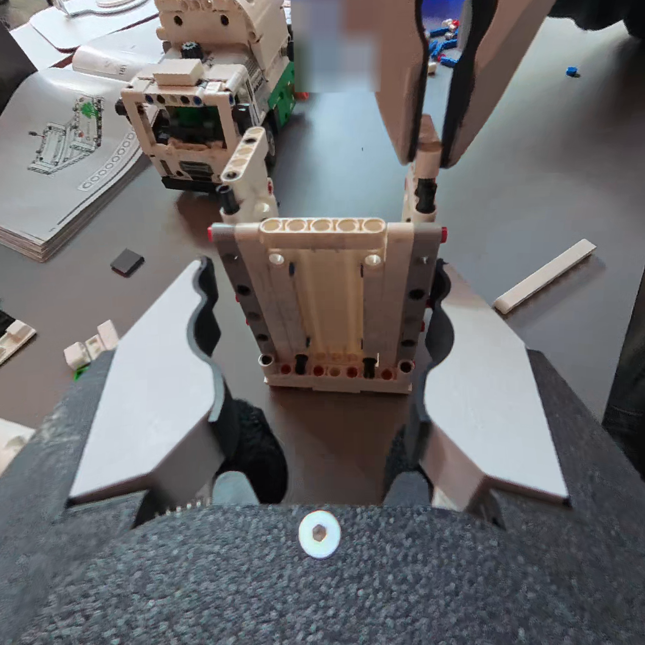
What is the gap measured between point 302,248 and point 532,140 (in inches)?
9.38

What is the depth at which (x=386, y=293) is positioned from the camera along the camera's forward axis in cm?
11.9

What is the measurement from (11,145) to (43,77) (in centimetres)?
7.9

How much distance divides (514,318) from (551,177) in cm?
11.7

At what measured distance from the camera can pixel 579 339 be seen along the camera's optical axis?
0.568 ft

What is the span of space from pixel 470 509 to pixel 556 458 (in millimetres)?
19

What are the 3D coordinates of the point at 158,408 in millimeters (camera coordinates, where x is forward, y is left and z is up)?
(75, 35, -18)

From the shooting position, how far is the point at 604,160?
0.224 m

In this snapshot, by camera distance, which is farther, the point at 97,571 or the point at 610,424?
the point at 610,424

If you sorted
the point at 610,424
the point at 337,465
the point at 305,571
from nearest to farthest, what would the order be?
the point at 305,571, the point at 337,465, the point at 610,424

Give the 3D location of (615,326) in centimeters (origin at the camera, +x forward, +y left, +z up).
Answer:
(17.4, -15.1, -0.1)

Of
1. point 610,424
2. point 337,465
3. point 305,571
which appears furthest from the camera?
point 610,424

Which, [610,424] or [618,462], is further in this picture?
[610,424]

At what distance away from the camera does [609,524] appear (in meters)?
0.057

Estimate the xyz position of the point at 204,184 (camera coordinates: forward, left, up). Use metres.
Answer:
(0.235, 0.083, 0.098)

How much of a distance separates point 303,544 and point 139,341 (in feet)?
0.219

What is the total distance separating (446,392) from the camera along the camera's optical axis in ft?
0.256

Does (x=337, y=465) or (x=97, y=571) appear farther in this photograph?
(x=337, y=465)

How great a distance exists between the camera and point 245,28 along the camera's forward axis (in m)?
0.196

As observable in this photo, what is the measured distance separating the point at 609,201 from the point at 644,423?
0.584ft

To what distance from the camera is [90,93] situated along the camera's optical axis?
0.975 ft

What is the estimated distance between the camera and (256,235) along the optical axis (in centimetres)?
10.8

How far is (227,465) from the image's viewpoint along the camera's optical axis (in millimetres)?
151
